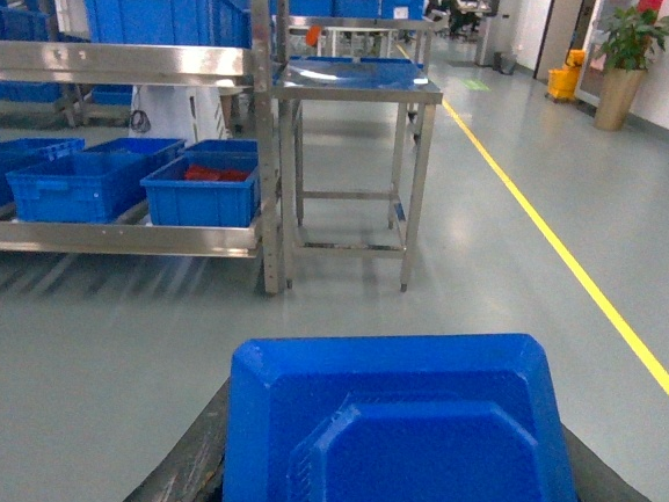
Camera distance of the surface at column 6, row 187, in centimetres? Around 176.0 centimetres.
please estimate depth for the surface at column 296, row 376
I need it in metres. Around 0.062 metres.
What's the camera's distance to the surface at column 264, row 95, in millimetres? Around 1470 millimetres.
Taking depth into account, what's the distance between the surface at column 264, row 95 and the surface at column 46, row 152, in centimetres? Around 118.7 centimetres.
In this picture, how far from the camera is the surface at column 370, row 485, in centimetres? Around 5.9 centimetres.
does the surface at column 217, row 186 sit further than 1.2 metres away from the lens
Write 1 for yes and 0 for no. 1
